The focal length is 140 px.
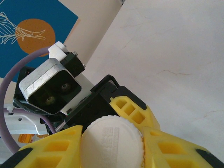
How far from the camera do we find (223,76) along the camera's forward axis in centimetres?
29.7

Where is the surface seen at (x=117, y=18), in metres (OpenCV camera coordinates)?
(0.031, -0.319, 0.665)

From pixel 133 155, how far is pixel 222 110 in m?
0.297

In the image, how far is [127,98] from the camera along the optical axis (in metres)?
0.143

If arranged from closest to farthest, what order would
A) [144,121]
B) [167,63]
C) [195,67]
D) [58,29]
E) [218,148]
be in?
[144,121], [218,148], [195,67], [167,63], [58,29]

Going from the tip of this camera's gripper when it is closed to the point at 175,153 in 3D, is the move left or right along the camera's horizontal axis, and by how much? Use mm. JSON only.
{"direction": "right", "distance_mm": 31}

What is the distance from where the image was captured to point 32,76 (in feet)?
0.423

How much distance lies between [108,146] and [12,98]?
0.711 meters

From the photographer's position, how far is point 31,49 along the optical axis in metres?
0.603

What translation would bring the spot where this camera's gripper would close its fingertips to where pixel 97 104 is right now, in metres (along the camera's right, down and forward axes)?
(-0.019, -0.009, 0.078)

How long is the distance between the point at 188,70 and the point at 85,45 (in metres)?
0.539

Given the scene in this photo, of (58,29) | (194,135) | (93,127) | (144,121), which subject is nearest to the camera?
(93,127)

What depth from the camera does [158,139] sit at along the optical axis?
72 millimetres

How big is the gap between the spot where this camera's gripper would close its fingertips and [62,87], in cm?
7.7

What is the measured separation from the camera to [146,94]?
1.344ft

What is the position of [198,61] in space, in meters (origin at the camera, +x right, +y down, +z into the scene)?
(0.219, -0.057, 0.344)

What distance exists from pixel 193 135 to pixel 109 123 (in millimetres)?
288

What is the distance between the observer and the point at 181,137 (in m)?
0.307

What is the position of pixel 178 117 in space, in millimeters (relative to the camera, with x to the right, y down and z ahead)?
(160, 80, 327)

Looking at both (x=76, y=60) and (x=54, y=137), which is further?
(x=76, y=60)

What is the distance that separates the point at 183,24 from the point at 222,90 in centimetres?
22.9

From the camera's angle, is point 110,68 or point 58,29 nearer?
point 110,68

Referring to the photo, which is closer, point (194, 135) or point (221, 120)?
point (221, 120)

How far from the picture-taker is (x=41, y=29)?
1.948 ft

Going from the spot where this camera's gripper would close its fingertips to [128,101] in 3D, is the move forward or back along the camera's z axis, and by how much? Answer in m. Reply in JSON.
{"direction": "forward", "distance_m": 0.046}

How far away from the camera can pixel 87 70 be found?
2.210ft

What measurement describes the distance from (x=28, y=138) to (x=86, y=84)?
1.982 ft
